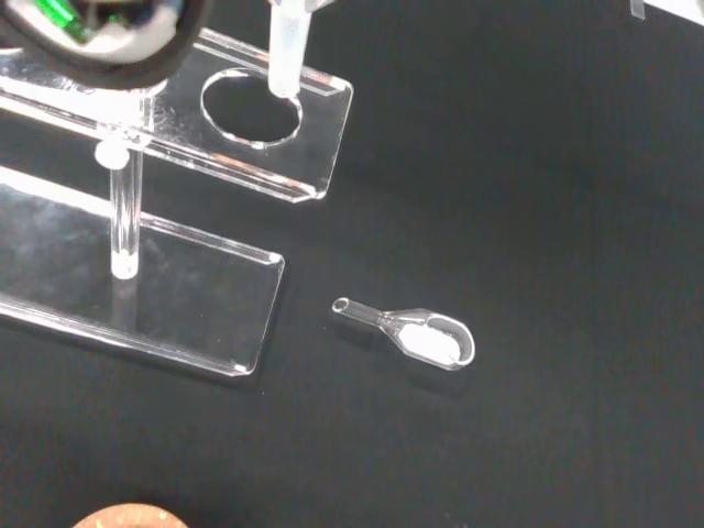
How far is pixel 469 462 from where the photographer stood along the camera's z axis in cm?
45.3

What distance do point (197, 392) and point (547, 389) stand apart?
254 millimetres

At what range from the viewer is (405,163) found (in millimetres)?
577

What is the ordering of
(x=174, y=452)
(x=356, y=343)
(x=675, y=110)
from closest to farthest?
(x=174, y=452), (x=356, y=343), (x=675, y=110)

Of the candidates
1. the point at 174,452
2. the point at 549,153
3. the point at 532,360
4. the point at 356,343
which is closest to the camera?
the point at 174,452

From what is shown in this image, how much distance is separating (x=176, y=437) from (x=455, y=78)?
430 mm

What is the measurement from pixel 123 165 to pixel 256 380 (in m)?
0.162

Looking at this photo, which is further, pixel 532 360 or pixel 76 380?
pixel 532 360

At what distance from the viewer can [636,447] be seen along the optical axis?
49.9 cm

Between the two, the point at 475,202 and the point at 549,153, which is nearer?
the point at 475,202

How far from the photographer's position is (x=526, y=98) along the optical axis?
0.670 metres

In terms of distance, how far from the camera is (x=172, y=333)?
43.7 cm

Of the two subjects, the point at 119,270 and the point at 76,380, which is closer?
the point at 76,380

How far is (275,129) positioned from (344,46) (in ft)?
0.436

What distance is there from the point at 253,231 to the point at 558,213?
277 mm

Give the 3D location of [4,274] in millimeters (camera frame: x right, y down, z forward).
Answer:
(-219, 6, 425)

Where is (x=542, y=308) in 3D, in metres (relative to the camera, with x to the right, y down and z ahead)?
(0.150, 0.035, 0.540)

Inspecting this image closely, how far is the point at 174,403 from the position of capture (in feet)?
1.364

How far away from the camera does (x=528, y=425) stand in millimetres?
481

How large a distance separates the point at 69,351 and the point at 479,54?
19.04 inches

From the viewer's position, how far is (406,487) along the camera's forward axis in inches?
16.98

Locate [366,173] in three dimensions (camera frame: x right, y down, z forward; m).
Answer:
(0.010, -0.077, 0.558)

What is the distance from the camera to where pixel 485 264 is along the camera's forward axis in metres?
0.546
